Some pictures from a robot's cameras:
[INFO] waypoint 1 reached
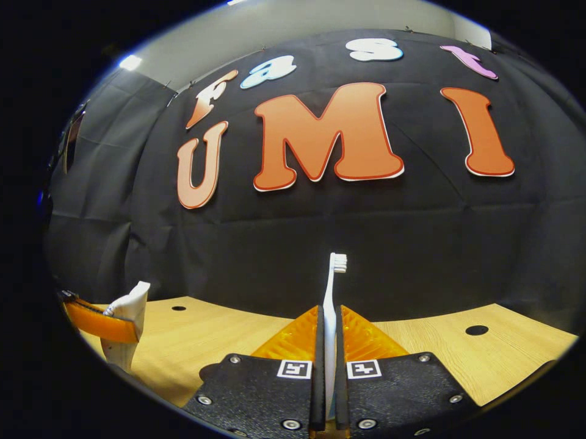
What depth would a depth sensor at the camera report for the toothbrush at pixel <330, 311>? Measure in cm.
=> Somewhere near 12.5 cm.
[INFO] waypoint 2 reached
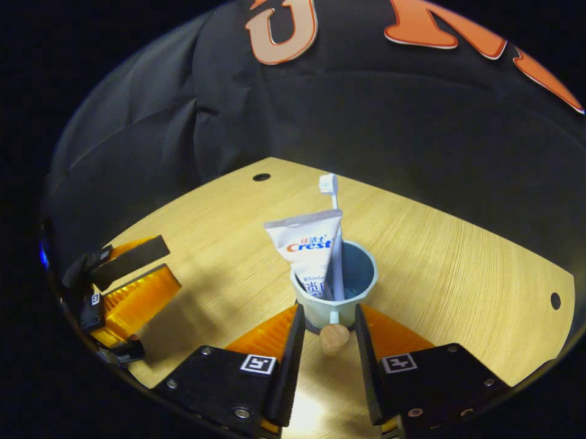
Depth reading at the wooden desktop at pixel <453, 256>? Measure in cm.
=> Around 23.4 cm.
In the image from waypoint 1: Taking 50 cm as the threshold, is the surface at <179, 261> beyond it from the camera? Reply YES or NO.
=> YES.
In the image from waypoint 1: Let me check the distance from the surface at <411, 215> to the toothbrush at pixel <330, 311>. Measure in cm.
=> That's roughly 33.9 cm.
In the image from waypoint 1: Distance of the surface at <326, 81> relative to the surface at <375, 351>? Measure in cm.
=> 65.7 cm or so.
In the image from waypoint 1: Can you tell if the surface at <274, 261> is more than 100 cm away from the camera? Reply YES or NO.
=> NO.
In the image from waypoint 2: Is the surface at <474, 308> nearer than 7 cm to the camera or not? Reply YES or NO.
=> NO.
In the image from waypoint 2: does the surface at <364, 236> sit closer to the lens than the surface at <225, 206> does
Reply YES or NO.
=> YES.
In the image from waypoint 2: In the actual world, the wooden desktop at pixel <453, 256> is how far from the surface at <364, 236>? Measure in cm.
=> The distance is about 16.1 cm.
